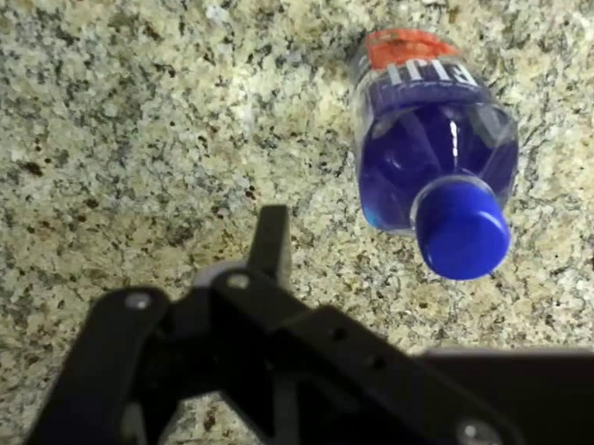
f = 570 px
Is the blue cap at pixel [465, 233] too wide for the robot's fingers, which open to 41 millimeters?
no

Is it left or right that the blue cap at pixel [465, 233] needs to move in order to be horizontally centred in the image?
left

